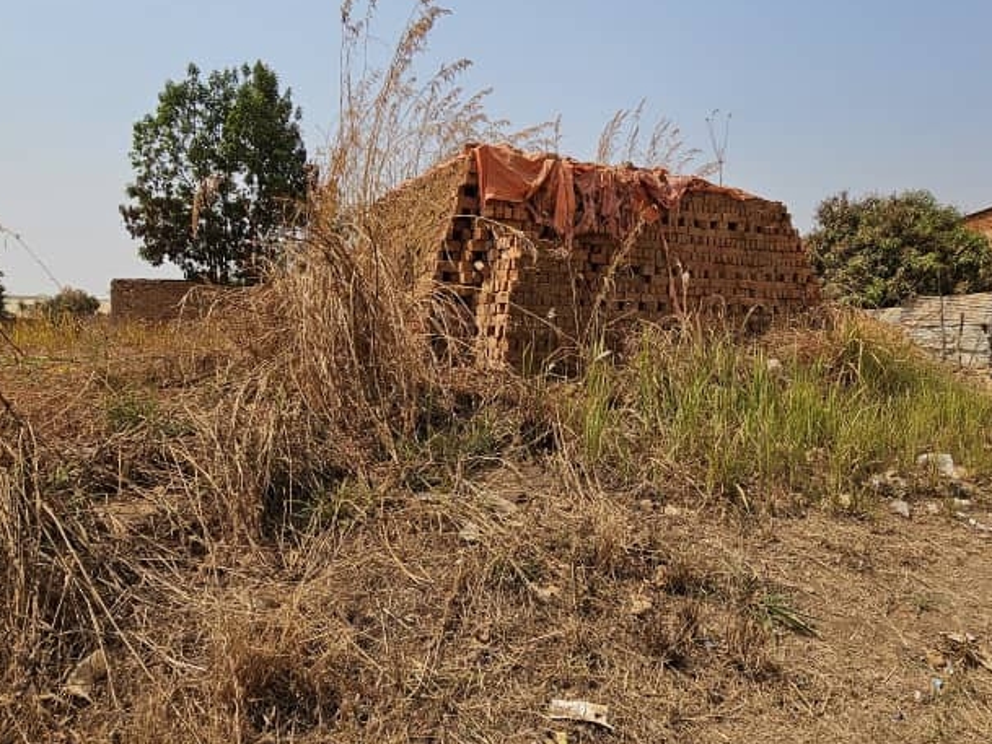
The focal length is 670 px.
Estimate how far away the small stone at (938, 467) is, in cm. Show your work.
Edge pixels: (917, 456), (960, 474)
True size ≈ 29.8 cm
Size in pixels = √((960 − 917)² + (474 − 456)²) = 47 px
Depth = focal length × true size / size in pixels = 670 × 29.8 / 47 = 424.8 cm
